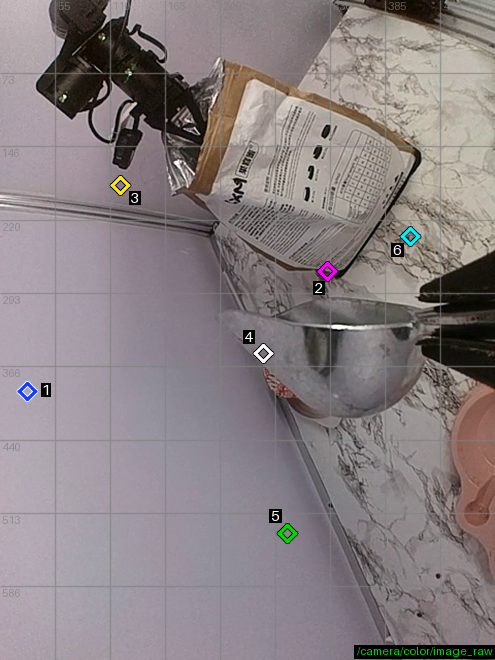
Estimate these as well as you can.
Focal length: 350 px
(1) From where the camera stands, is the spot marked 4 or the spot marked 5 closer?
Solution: spot marked 4
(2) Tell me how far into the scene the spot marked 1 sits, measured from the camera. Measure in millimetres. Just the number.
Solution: 479
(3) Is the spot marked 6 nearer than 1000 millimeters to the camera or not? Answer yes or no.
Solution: yes
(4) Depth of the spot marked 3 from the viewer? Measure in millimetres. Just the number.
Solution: 803
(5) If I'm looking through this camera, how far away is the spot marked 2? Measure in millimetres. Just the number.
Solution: 603
